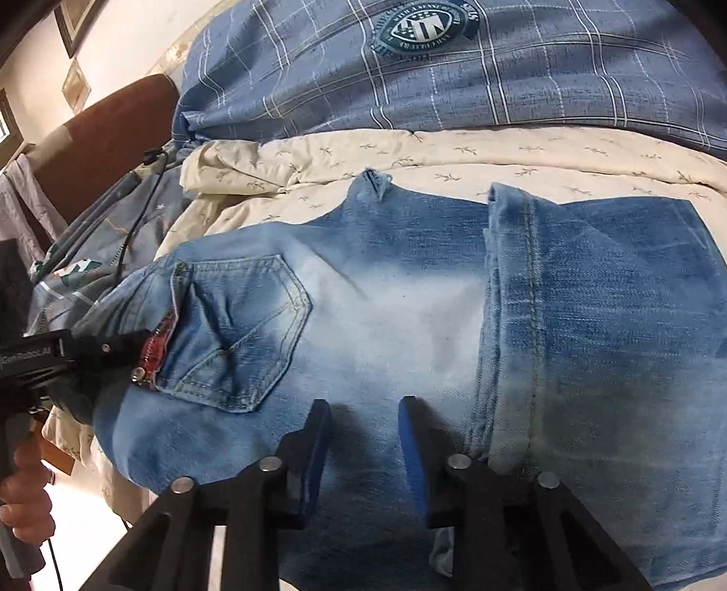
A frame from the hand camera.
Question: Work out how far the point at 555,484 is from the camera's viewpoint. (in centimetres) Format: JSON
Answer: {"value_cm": 5.7}

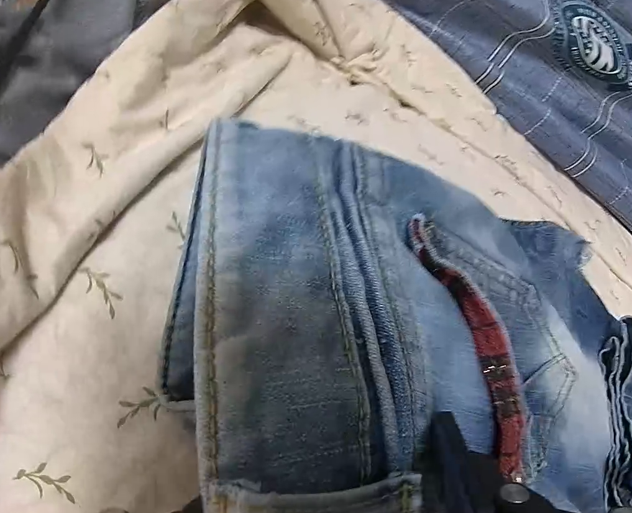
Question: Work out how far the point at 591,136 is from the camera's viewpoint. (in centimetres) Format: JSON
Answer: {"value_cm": 37.7}

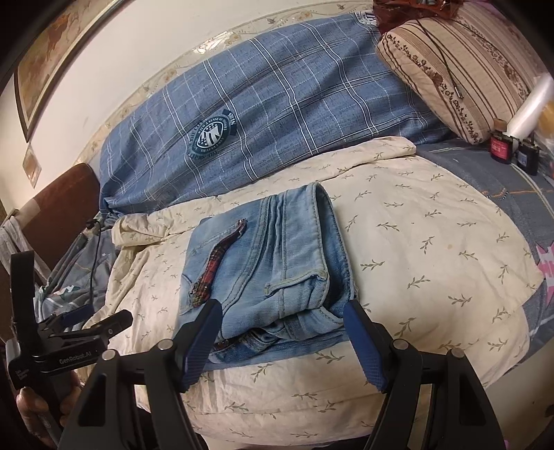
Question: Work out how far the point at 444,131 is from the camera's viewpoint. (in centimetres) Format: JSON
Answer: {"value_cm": 38.9}

